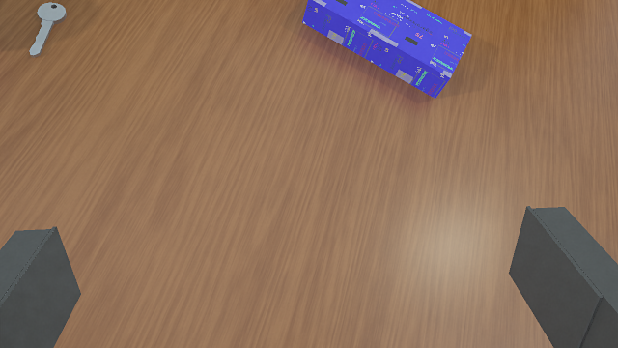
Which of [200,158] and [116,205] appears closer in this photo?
[116,205]

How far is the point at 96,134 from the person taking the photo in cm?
30.0

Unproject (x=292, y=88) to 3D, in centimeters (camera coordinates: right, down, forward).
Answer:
(-1.3, -6.5, 35.4)

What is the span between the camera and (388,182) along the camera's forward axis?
0.333 meters

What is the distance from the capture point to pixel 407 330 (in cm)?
28.4

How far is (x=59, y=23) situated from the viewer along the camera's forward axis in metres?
0.336

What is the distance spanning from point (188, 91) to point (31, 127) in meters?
0.102

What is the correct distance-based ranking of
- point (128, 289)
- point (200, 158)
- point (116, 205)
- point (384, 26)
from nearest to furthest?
point (128, 289)
point (116, 205)
point (200, 158)
point (384, 26)

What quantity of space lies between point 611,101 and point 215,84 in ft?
1.187

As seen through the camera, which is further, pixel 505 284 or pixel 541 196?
pixel 541 196

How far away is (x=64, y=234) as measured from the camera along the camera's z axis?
266 mm

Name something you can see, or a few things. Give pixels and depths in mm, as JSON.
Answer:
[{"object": "box", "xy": [393, 38], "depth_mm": 365}, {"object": "key", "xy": [47, 23], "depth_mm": 330}]

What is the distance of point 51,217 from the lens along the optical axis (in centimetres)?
26.9

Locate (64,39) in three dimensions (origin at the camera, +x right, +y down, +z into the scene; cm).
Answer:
(-17.4, -9.6, 33.0)

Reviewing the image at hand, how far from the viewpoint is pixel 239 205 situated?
11.77 inches

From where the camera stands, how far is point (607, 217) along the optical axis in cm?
36.2

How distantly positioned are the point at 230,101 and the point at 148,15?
0.325ft

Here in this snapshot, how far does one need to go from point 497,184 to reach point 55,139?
0.312 metres
